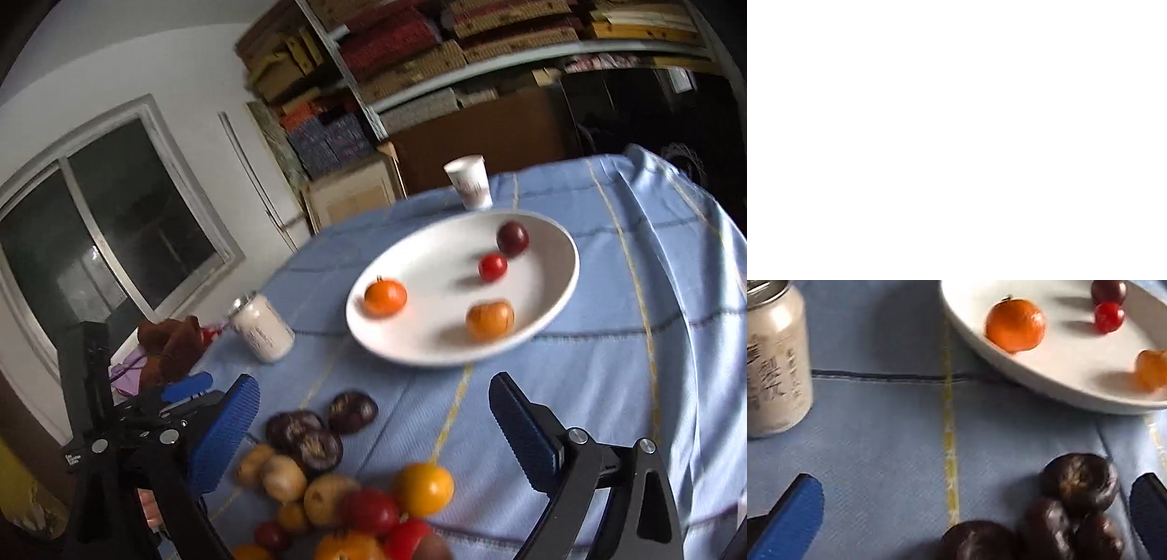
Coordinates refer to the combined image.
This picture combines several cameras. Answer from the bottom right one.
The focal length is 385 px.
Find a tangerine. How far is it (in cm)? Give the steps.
Position in the image: (1016, 325)
Opposite edges: (986, 322), (1045, 331)
Size in pixels = sqrt((1045 - 986)**2 + (331 - 322)**2) = 60 px
Physical size ~ 4.7 cm
Distance = focal length * physical size / size in pixels = 385 * 4.7 / 60 = 30.2 cm
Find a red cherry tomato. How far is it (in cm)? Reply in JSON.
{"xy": [1108, 317], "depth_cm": 35.1}
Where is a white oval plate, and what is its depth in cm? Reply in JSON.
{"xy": [1163, 311], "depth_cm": 38.6}
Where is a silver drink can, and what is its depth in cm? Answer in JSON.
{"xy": [755, 350], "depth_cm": 16.8}
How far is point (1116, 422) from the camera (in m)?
0.276
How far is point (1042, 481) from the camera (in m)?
0.213
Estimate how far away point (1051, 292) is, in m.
0.411
